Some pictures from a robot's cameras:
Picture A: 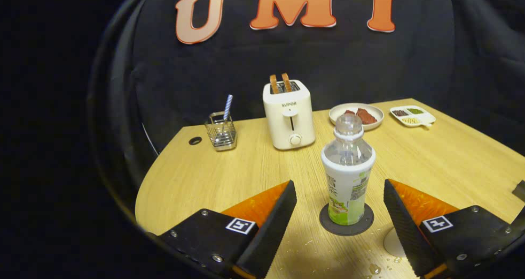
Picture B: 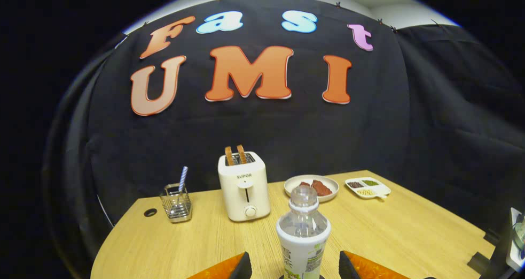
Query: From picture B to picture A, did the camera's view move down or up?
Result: down
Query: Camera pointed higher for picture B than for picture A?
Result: yes
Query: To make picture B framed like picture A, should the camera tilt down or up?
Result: down
